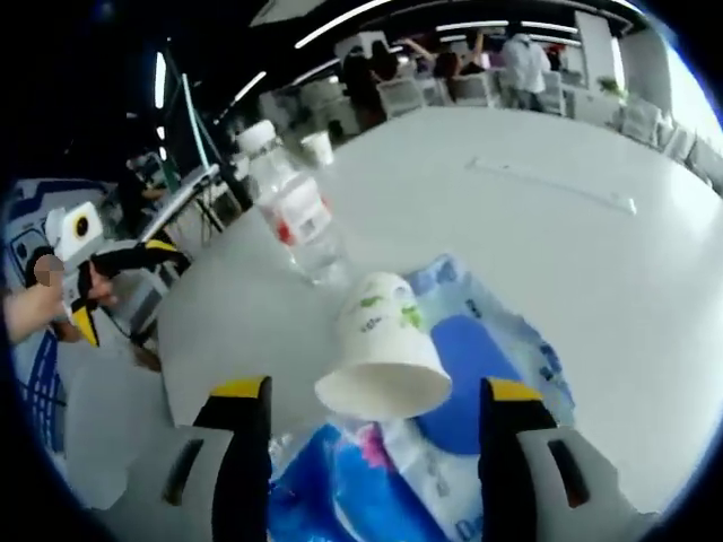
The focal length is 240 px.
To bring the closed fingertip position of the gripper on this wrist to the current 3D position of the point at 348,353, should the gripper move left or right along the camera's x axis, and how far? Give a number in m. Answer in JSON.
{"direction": "left", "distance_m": 0.022}

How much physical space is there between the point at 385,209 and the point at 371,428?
10.92 inches

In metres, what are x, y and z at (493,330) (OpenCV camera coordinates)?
(0.090, 0.041, 0.159)

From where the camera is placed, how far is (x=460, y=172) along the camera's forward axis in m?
0.351

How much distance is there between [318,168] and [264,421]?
0.608 m

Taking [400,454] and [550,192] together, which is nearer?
[400,454]

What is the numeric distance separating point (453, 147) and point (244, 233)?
47.4 cm

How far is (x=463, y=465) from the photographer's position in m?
0.108

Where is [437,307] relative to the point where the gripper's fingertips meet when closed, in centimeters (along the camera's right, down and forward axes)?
(4.1, -2.9, 5.9)

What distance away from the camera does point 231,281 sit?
1.092 ft

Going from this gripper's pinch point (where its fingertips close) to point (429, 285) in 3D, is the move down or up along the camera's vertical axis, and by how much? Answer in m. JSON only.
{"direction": "up", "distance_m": 0.047}

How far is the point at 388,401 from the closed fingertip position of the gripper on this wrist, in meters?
0.017

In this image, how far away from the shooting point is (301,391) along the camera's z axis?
0.181 metres

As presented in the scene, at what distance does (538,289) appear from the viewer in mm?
177

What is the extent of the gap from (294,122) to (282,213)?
462.3 centimetres

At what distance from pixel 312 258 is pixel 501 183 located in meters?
0.284

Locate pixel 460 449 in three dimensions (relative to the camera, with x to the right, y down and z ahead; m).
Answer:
(0.054, 0.107, 0.111)

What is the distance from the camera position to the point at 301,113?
3.535 m

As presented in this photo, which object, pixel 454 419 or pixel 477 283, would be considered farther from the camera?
pixel 477 283

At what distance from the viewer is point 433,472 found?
107mm

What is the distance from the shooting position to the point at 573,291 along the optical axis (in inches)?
6.31

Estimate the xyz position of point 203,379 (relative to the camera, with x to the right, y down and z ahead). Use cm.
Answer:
(-20.2, 12.5, 21.5)

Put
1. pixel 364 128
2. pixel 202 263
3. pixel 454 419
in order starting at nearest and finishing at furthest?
pixel 454 419 < pixel 202 263 < pixel 364 128

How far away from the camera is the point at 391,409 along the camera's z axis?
12.3 cm

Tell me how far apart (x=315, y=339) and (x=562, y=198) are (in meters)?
0.359

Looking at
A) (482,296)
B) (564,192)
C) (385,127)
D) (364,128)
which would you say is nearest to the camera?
(482,296)

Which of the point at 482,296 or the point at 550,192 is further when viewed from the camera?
the point at 550,192
